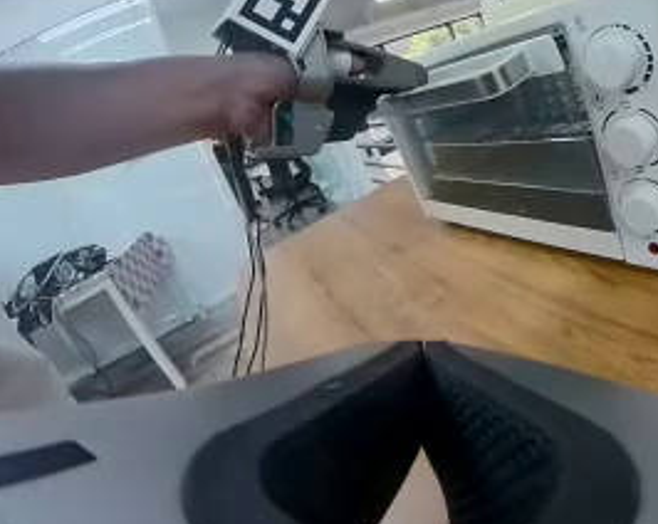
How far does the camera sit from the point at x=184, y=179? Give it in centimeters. Roughly 288.3 cm.
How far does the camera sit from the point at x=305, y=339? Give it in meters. Its depth is about 0.566 m.
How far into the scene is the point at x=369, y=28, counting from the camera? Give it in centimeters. Looks like 417.4 cm.
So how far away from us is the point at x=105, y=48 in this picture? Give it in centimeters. About 241.2 cm from the camera.
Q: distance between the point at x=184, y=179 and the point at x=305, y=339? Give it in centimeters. About 265.7 cm, straight-line.
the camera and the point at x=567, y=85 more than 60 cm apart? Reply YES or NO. NO
